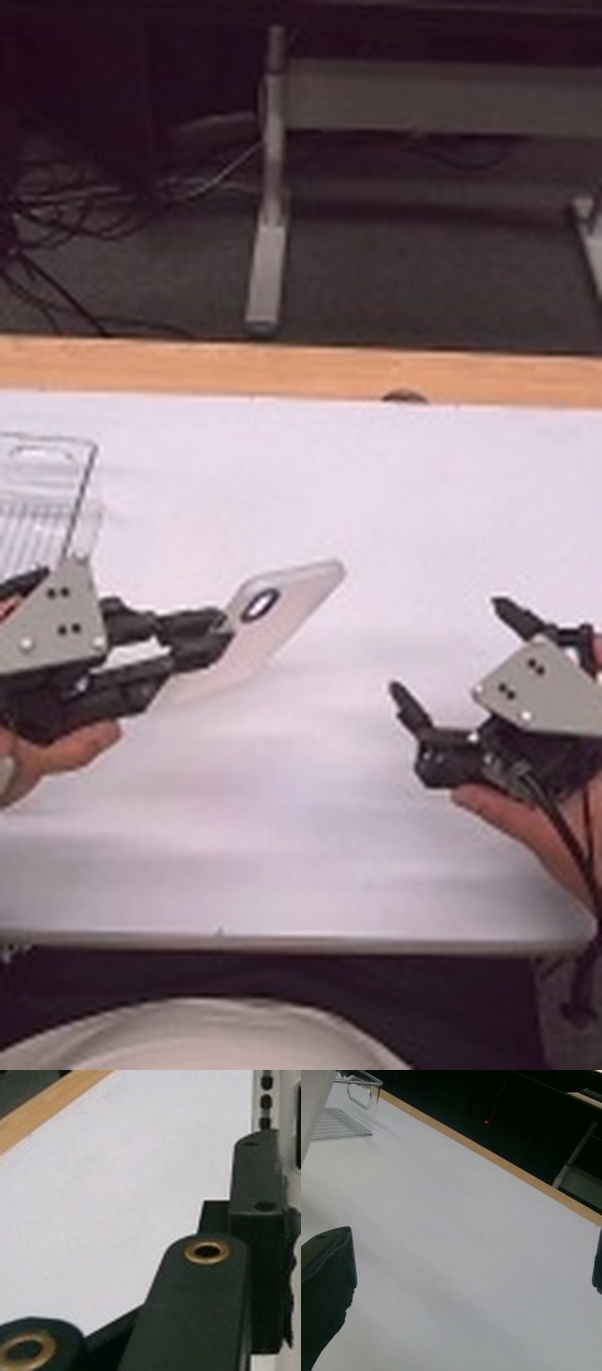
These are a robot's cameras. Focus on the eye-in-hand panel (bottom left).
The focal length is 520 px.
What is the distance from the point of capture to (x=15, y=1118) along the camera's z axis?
23.85 inches

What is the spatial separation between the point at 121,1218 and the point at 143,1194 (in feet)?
0.09

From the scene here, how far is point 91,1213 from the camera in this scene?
0.39 meters

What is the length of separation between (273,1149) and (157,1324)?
0.164ft

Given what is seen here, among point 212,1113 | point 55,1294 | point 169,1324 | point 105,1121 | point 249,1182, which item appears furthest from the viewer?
point 105,1121

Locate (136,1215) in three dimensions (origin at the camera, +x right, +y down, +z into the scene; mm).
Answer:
(-8, -4, 376)

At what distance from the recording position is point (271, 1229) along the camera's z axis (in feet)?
0.26

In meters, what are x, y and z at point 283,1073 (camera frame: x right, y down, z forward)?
(0.023, -0.026, 0.088)

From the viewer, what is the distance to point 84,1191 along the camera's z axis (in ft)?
1.37

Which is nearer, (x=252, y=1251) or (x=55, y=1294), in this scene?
(x=252, y=1251)

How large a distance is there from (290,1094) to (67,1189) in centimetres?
34.9

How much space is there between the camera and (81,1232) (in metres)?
0.38

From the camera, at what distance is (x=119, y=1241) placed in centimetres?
35.8

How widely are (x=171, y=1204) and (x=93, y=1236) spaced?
0.06 metres

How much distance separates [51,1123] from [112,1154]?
107mm

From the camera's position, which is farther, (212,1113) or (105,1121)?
(105,1121)

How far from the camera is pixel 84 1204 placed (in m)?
0.41

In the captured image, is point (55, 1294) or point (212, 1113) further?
point (212, 1113)

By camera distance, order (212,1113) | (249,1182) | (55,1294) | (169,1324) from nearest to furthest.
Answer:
(169,1324) < (249,1182) < (55,1294) < (212,1113)

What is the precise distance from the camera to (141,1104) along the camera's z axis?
50.9 cm

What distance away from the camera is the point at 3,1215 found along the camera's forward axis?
0.42 meters

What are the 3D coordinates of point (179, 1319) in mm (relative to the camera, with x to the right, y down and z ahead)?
(4, 12, 64)

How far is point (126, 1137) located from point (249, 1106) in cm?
11.3
